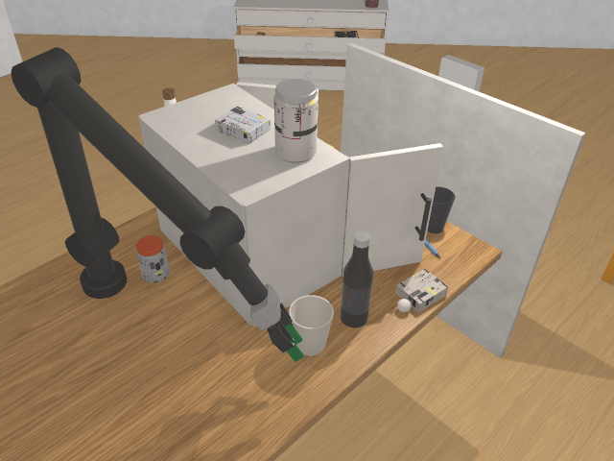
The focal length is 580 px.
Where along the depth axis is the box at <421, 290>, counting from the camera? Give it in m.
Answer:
1.28
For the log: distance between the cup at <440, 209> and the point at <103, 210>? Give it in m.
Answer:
1.66
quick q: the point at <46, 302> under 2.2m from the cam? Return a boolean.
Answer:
true
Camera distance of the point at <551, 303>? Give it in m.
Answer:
2.16
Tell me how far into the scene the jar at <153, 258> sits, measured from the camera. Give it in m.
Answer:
1.27
